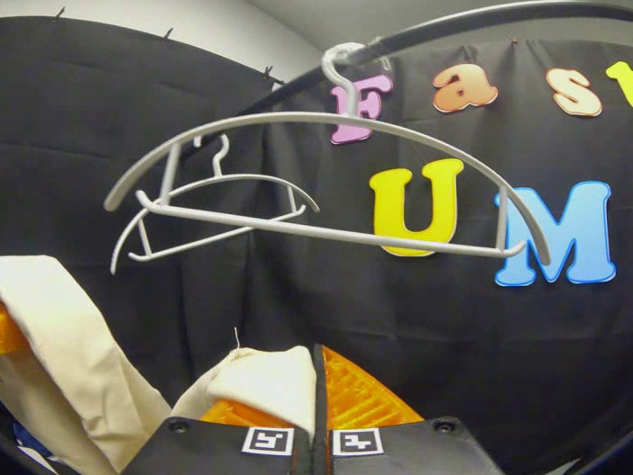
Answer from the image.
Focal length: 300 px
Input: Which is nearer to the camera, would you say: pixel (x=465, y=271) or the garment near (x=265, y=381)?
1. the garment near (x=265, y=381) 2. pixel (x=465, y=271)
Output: 1.
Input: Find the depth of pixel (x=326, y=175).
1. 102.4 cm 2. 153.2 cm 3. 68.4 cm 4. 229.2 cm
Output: 1.
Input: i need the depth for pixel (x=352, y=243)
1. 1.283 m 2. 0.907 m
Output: 2.
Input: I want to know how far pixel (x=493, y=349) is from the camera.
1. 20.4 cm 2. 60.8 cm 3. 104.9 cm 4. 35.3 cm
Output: 2.
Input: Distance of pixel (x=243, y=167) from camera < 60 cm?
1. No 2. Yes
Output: 1.
